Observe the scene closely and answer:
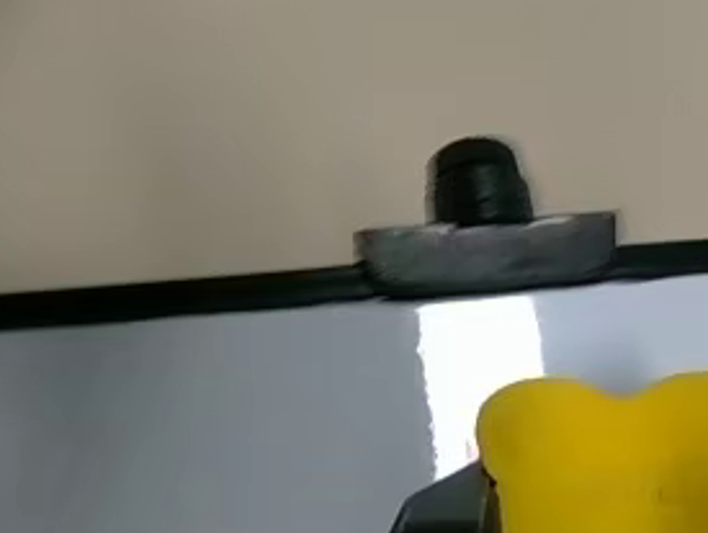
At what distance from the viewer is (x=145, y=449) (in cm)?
11.8

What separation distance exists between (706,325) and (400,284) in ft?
0.129

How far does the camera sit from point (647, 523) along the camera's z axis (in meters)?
0.089

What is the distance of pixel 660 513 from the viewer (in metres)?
0.089

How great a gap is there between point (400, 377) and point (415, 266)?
1.3 cm

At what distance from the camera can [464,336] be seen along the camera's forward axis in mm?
125

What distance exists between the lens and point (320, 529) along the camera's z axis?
0.377ft

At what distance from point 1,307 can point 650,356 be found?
77 mm

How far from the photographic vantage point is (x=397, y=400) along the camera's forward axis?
0.401ft

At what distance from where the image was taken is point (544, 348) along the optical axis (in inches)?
4.92

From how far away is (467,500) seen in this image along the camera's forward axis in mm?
89

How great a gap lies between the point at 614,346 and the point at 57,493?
0.067 meters

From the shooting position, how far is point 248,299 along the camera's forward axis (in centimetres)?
12.5

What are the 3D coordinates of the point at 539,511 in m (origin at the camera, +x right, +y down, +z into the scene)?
(0.017, 0.022, 0.091)

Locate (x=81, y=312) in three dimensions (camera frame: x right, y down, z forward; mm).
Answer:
(-31, 6, 123)

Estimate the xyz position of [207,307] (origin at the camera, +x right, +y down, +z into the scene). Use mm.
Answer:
(-17, 5, 124)
